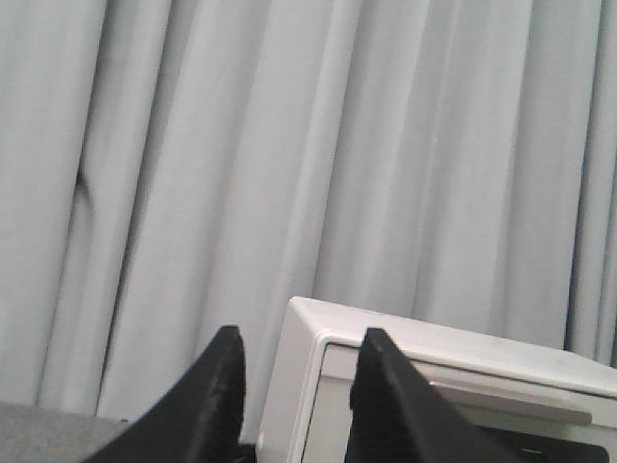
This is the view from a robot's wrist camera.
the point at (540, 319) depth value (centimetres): 79.1
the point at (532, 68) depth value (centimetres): 77.7
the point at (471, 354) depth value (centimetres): 44.2
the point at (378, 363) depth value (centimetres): 9.5
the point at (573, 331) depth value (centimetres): 78.7
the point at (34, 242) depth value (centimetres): 65.6
